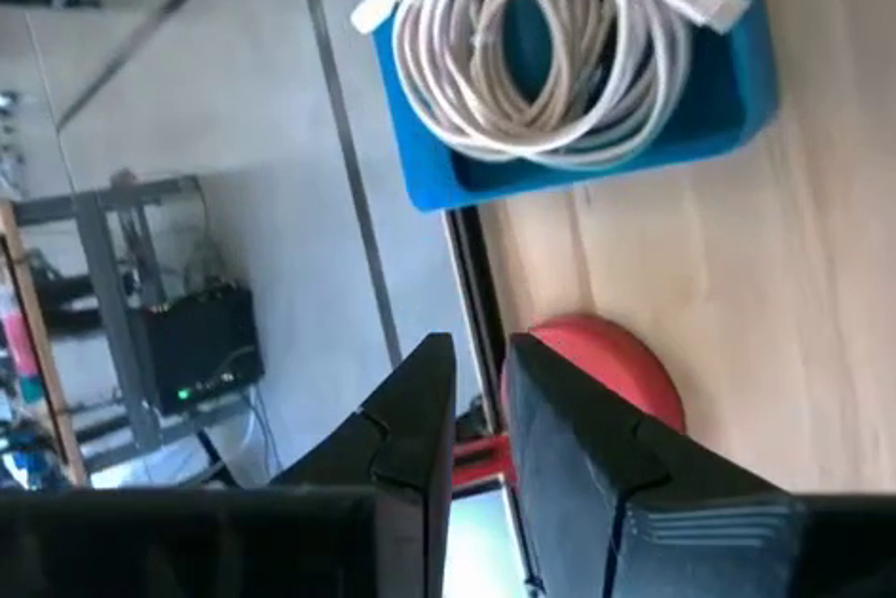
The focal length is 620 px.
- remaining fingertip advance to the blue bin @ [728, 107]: 26.7 centimeters.
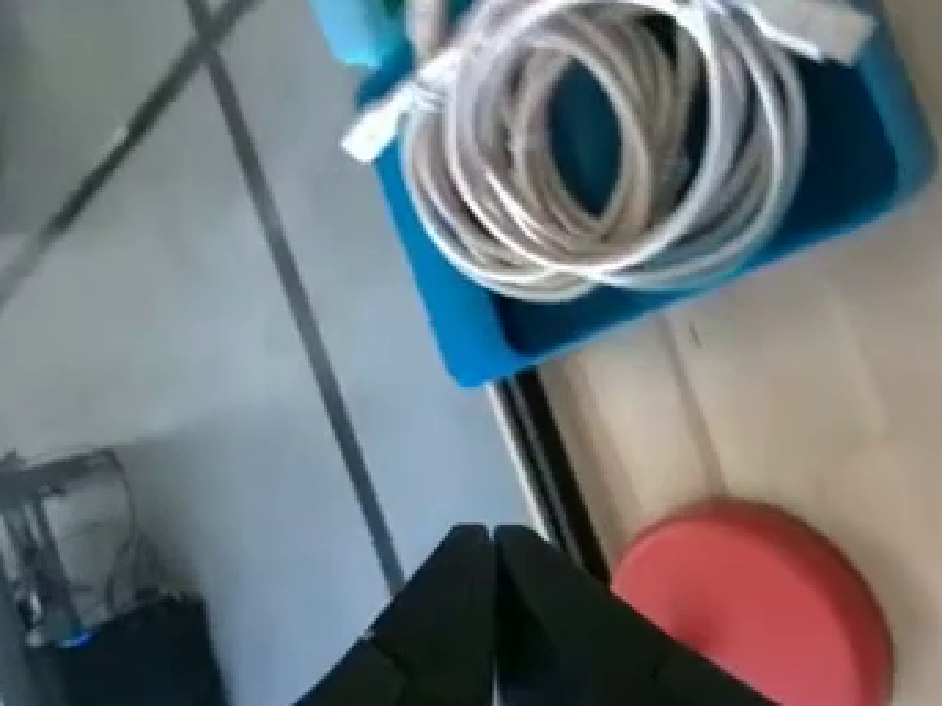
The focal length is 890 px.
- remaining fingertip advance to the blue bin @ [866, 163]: 30.1 centimeters.
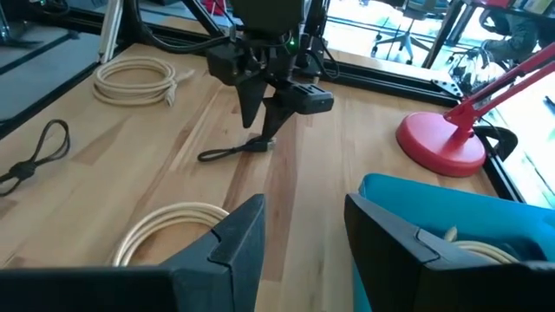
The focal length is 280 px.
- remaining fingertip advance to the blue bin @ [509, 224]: 20.9 centimeters.
